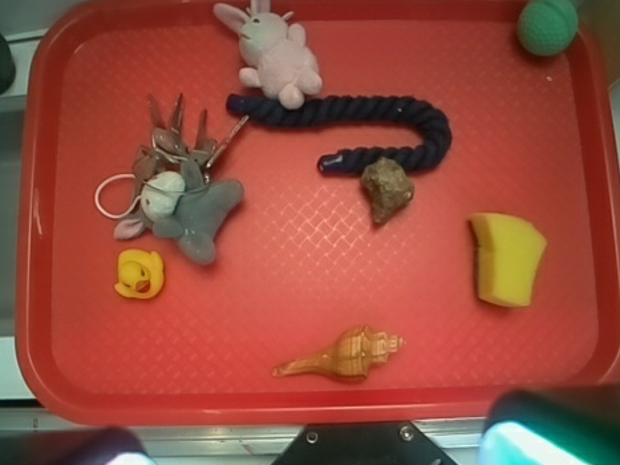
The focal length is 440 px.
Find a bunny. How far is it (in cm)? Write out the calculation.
Pixel: (283, 68)
Opposite edges: (242, 56), (305, 31)
Apparent size = sqrt((305 - 242)^2 + (56 - 31)^2) = 68 px
Physical size ≈ 4.4 cm
Distance = focal length * physical size / apparent size = 440 * 4.4 / 68 = 28.5 cm
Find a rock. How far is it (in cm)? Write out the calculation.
Pixel: (387, 181)
Opposite edges: (367, 166), (398, 209)
Apparent size = sqrt((398 - 367)^2 + (209 - 166)^2) = 53 px
Physical size ≈ 3.3 cm
Distance = focal length * physical size / apparent size = 440 * 3.3 / 53 = 27.4 cm
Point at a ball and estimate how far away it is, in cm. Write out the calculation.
Pixel: (548, 21)
Opposite edges: (518, 24), (578, 24)
Apparent size = 578 - 518 = 60 px
Physical size ≈ 3.9 cm
Distance = focal length * physical size / apparent size = 440 * 3.9 / 60 = 28.6 cm
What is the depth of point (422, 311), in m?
0.292
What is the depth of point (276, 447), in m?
0.283
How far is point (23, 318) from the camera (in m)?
0.272
